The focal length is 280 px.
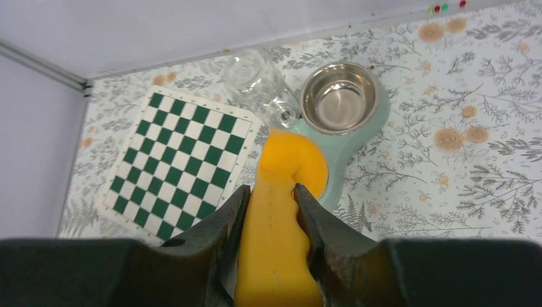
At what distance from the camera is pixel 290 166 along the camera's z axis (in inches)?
6.63

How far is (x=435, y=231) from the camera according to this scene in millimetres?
417

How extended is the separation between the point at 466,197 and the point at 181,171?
1.730ft

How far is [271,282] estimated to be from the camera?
7.3 cm

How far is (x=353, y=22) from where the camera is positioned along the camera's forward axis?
55.3 centimetres

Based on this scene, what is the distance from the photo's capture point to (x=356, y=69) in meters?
0.47

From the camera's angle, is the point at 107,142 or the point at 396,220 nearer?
the point at 396,220

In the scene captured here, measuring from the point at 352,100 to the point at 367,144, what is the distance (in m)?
0.08

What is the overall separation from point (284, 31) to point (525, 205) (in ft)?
1.69

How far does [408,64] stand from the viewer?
49.4cm

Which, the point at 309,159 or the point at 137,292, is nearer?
the point at 137,292

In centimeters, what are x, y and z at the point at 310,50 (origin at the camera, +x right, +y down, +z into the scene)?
(7.7, -21.8, 57.0)

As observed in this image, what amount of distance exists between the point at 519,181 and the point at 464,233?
0.11 m

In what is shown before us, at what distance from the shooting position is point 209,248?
6.7cm

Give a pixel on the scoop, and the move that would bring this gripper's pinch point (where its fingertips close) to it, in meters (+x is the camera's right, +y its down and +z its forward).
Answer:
(281, 211), offset (0.004, 0.003, -0.039)

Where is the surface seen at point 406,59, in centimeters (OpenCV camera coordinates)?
(24.1, -17.6, 49.7)

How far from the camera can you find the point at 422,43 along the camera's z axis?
0.49 m

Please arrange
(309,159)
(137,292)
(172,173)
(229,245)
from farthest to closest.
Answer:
(172,173) → (309,159) → (229,245) → (137,292)
